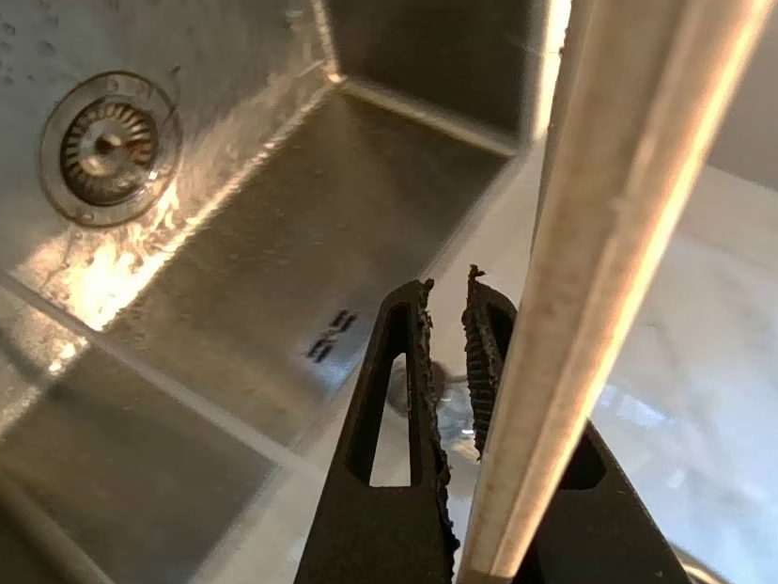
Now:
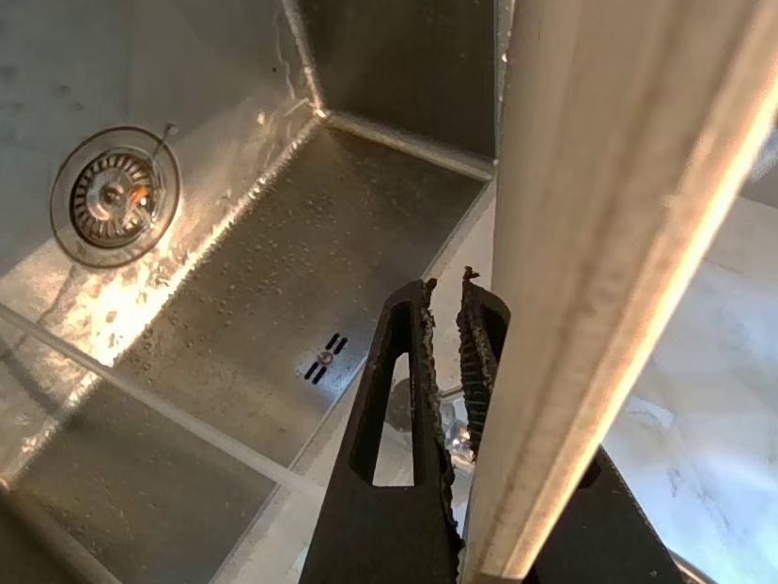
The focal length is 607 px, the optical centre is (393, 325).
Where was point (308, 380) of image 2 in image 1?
[311, 359]
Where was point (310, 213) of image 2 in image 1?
[319, 182]
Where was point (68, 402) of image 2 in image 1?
[50, 370]
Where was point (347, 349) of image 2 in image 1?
[354, 327]
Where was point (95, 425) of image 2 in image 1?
[78, 396]
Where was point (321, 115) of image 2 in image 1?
[335, 80]
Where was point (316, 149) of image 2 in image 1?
[328, 115]
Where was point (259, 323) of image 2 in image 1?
[260, 295]
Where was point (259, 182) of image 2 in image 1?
[266, 147]
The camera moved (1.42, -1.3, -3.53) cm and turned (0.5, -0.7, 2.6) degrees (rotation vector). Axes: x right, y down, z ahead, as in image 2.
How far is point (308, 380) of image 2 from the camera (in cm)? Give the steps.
Match in image 1: (311, 359)
Lens distortion: small
Corrected for the turn = (311, 359) rotated by (-0.5, 0.7, -2.6) degrees = (320, 368)
Disparity in x = 320 − 308 = 12 px
Pixels from centre = 320 − 393 = -73 px
Depth = (focal length × move right − pixels from centre × move ahead) ÷ disparity = (607 × 1.42 − (-73) × (-3.53)) ÷ 12 = (861.94 − 257.69) ÷ 12 = 604.25 ÷ 12 = 50.4 cm
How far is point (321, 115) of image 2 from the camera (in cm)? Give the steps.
Match in image 1: (335, 80)
Lens distortion: small
Corrected for the turn = (335, 80) rotated by (-0.5, 0.7, -2.6) degrees = (332, 89)
Disparity in y = 89 − 115 = -26 px
Pixels from centre = 89 − 325 = -236 px
Depth = (focal length × move down − pixels from centre × move ahead) ÷ disparity = (607 × (-1.3) − (-236) × (-3.53)) ÷ (-26) = (-789.1 − 833.08) ÷ (-26) = -1622.18 ÷ (-26) = 62.4 cm
